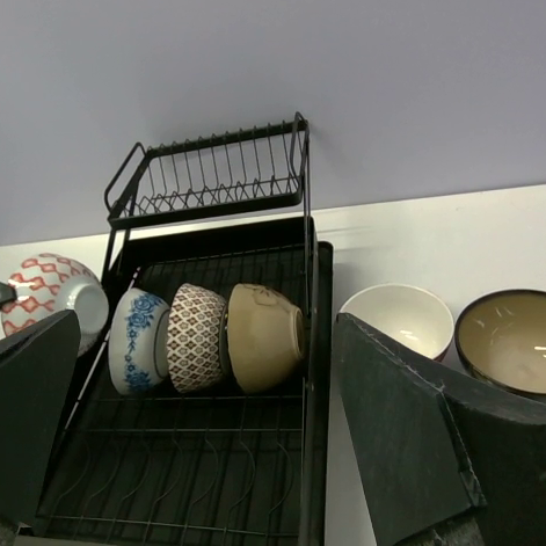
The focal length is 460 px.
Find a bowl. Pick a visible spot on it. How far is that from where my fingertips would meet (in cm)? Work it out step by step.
Where the fingertips would meet: at (202, 322), depth ≈ 14.9 cm
Bowl: at (407, 313), depth ≈ 51.0 cm
Forward = object depth − fingertip depth = 51.0 − 14.9 = 36.1 cm
Right of the fingertips ≈ 21.7 cm
Down from the fingertips ≈ 3.5 cm
Total distance = √(forward² + right² + down²) = √(36.1² + 21.7² + 3.5²) = 42.3 cm
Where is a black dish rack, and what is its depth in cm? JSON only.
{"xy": [216, 465], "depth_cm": 45.1}
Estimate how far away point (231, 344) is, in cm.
42.3
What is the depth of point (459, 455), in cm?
6.9
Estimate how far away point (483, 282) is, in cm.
55.3
